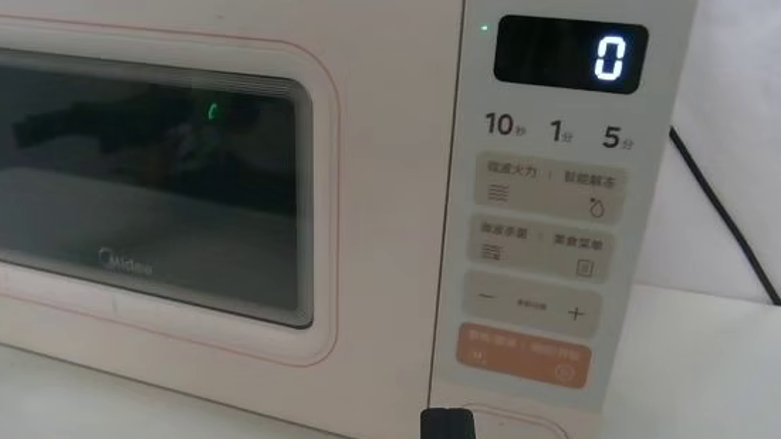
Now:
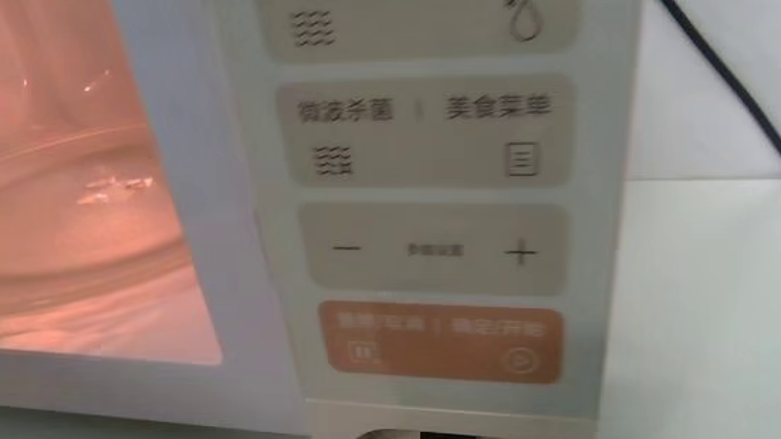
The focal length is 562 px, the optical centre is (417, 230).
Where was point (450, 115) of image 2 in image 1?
[555, 242]
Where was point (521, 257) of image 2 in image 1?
[575, 316]
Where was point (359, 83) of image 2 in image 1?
[514, 219]
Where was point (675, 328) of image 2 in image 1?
[659, 395]
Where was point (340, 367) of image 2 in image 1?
[461, 361]
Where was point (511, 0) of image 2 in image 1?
[592, 199]
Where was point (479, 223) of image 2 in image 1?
[557, 295]
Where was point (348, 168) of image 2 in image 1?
[498, 257]
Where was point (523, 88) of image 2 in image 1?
[591, 236]
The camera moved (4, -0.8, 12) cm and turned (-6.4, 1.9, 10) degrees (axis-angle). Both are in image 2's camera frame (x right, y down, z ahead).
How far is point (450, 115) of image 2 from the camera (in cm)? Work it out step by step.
In image 1: (555, 242)
Lens distortion: small
Without the rotation = (555, 242) rotated by (6.4, -1.9, -10) degrees = (531, 157)
Shift in x = 531 - 450 = 81 px
Pixels from centre = 531 - 417 = 114 px
Depth = (focal length * move right - pixels from centre * move ahead) / shift = (562 * 4 - 114 * 12) / 81 = (2248 - 1368) / 81 = 880 / 81 = 10.9 cm
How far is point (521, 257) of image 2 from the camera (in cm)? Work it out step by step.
In image 1: (575, 316)
Lens distortion: small
Without the rotation = (575, 316) rotated by (6.4, -1.9, -10) degrees = (561, 226)
Shift in x = 561 - 521 = 40 px
Pixels from centre = 561 - 417 = 144 px
Depth = (focal length * move right - pixels from centre * move ahead) / shift = (562 * 4 - 144 * 12) / 40 = (2248 - 1728) / 40 = 520 / 40 = 13.0 cm
